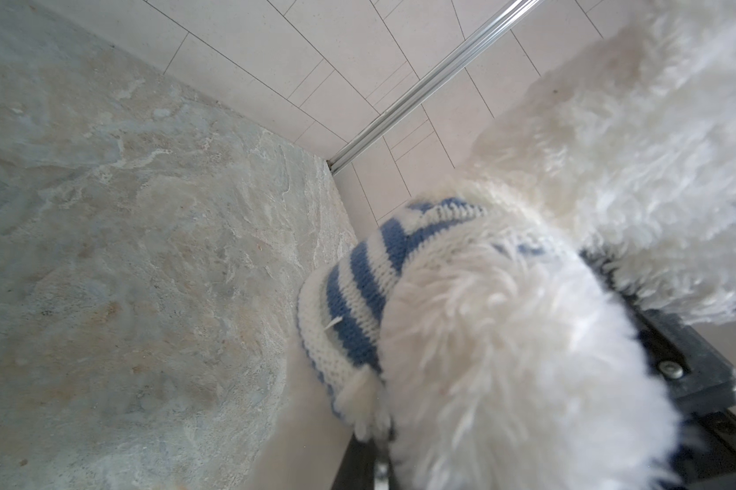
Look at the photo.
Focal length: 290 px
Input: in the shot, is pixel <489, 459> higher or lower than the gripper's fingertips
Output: lower
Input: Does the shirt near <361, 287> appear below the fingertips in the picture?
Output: no
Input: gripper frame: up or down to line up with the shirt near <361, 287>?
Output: up
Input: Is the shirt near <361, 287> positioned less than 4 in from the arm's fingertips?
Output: yes
